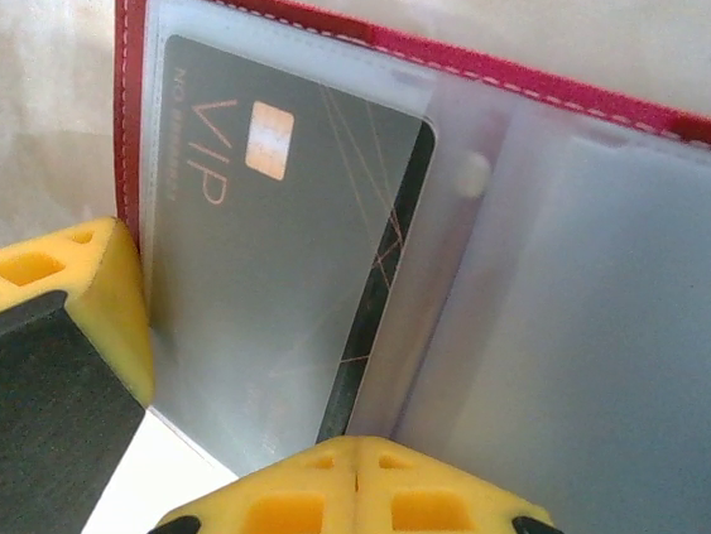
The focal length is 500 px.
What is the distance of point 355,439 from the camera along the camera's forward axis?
8.7 cm

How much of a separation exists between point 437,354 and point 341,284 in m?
0.020

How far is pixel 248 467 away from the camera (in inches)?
4.37

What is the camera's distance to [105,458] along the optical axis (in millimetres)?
99

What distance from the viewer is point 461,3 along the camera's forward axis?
2.89 inches

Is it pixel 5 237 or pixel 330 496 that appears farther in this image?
pixel 5 237

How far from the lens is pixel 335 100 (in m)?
0.080

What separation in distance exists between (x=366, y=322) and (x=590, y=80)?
50mm

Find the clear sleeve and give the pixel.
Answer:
(457, 130)

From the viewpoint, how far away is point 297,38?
83 mm

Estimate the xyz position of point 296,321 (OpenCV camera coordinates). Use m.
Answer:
(-0.011, 0.010, 0.094)

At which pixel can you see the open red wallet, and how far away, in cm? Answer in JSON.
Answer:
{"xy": [134, 118], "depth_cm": 10.6}

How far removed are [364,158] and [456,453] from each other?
0.177ft

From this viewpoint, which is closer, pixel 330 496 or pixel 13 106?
pixel 330 496

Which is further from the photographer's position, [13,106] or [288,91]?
[13,106]

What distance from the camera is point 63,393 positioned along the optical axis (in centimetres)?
8.5

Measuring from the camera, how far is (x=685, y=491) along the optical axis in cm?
7.1

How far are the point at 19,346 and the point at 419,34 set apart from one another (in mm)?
78

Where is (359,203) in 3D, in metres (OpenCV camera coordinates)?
(0.001, -0.010, 0.082)
